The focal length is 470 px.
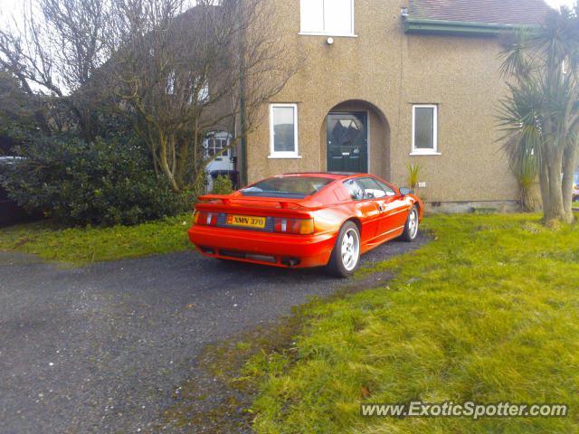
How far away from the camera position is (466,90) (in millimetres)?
11984

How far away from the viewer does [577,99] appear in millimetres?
7770

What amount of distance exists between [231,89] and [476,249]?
5.46 meters

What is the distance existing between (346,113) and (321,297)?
8.25m

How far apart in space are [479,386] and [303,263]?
8.60ft

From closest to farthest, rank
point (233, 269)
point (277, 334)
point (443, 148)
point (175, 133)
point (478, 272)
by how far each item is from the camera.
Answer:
point (277, 334), point (478, 272), point (233, 269), point (175, 133), point (443, 148)

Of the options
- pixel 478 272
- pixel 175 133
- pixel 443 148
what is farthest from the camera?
pixel 443 148

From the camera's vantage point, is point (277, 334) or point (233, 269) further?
point (233, 269)

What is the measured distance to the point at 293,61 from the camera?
35.3 feet

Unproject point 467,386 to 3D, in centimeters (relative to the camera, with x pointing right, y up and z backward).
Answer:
(101, -96, -265)

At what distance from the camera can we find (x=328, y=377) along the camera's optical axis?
2.93 metres

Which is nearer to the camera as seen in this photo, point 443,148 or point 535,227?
point 535,227

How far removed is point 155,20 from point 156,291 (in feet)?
16.6

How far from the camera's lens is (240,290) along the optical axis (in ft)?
16.4

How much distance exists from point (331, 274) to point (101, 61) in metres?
6.10

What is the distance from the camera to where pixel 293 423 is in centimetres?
252

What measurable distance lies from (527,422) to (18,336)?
3800 mm

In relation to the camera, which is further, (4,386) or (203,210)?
(203,210)

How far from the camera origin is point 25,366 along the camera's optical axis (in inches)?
132

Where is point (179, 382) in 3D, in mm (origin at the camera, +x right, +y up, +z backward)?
(-728, -1099, -3086)

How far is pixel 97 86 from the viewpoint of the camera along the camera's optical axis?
28.0 ft

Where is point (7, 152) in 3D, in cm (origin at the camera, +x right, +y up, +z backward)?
(-632, 145, -1046)

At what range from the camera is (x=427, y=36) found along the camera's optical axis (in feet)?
38.4
